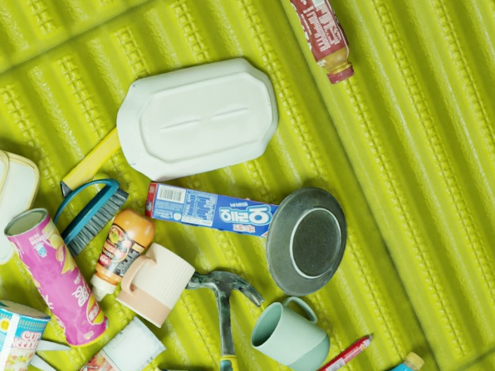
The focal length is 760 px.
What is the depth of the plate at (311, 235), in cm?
121.8
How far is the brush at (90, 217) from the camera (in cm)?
114.4
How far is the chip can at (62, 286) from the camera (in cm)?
111.2
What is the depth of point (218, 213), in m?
1.161
